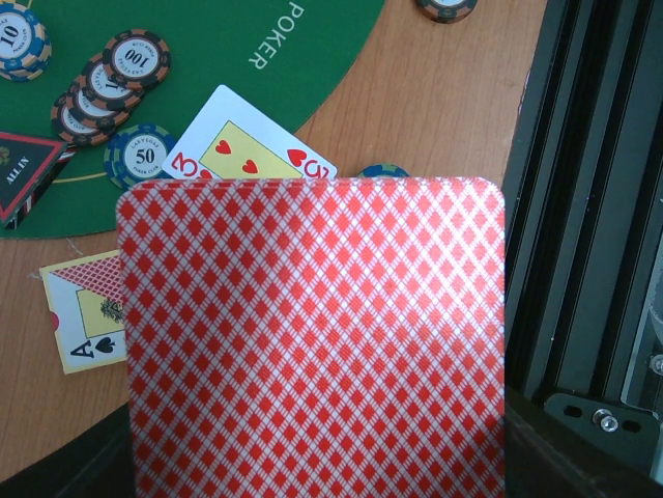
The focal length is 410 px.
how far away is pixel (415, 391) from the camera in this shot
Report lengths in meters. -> 0.069 m
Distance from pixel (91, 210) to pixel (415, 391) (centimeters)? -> 25.3 cm
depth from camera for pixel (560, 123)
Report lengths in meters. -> 0.257 m
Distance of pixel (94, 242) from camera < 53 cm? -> yes
